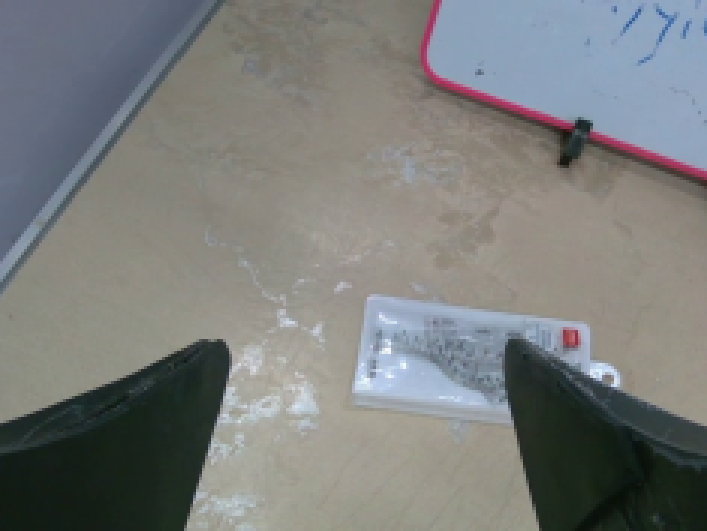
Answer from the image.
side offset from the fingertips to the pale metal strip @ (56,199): left: 255 millimetres
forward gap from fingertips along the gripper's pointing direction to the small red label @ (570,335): 126 millimetres
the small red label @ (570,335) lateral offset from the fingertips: right: 147 millimetres
